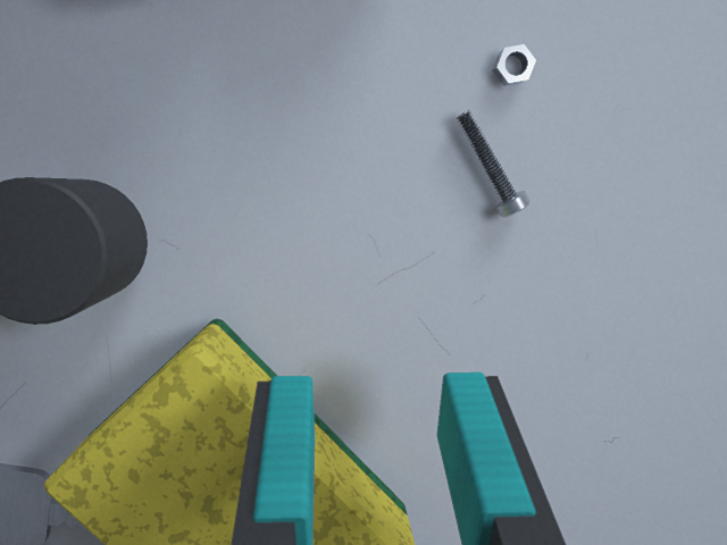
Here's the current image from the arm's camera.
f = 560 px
1. What's the length of the vector from the cylinder at x=49, y=246 to the sponge at x=198, y=460?
Approx. 65 millimetres.
2. Please determine whether the key at x=9, y=505 is closer to the camera than the cylinder at x=49, y=246. Yes or no?
No.
3. What's the distance between the nut at x=524, y=59 and the key at x=9, y=505?
Approx. 207 millimetres.
4. What distance is there between the bolt at x=493, y=168 and the spot at x=302, y=259?
Approx. 62 millimetres.
